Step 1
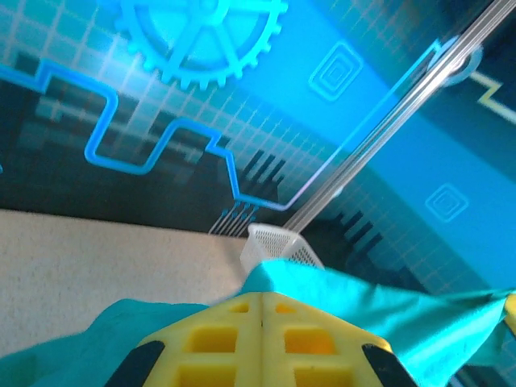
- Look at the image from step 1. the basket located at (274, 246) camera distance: 98 cm.
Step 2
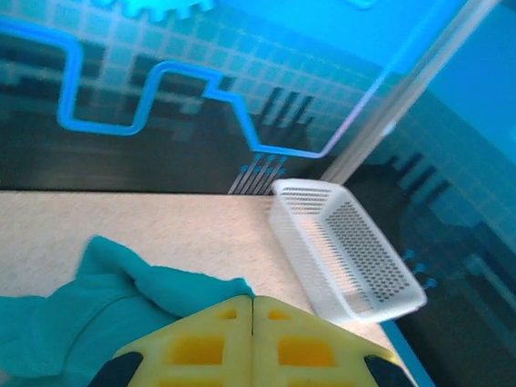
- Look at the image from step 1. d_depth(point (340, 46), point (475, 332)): 39 cm.
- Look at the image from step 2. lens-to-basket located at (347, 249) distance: 89 cm.
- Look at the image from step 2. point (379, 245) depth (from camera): 85 cm.
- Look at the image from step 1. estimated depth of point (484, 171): 71 cm.
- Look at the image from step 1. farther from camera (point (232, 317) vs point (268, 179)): Point (268, 179).
